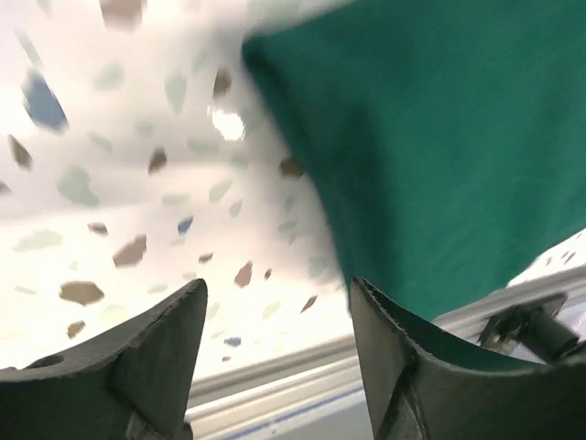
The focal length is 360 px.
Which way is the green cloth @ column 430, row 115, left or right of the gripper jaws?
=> right
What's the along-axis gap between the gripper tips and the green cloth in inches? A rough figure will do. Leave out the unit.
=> 2
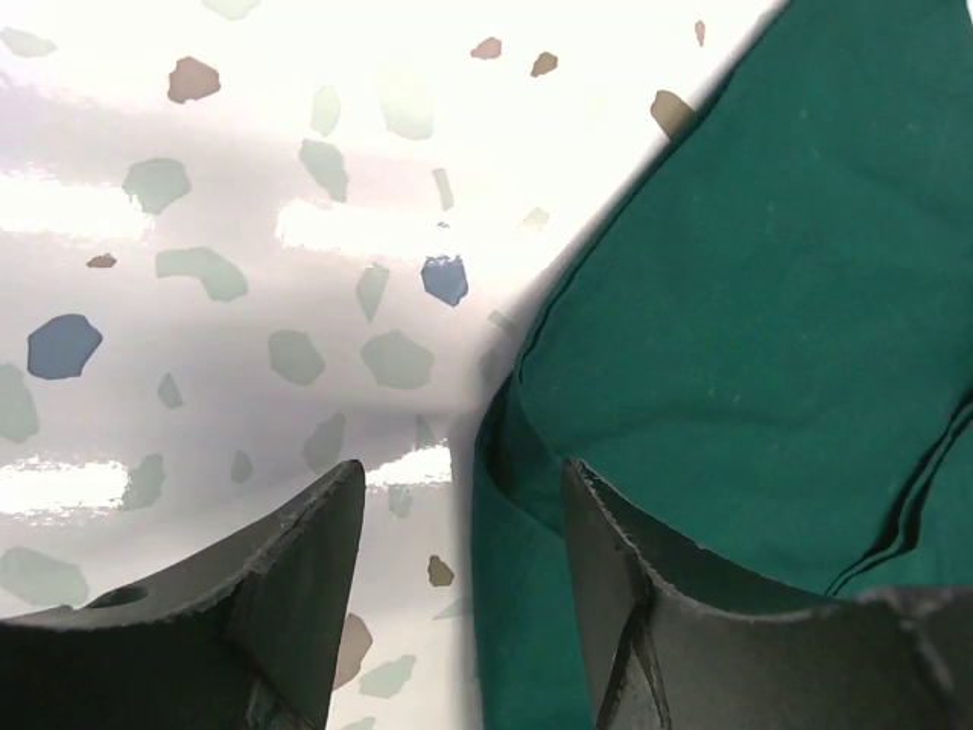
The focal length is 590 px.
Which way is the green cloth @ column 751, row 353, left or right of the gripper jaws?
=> right
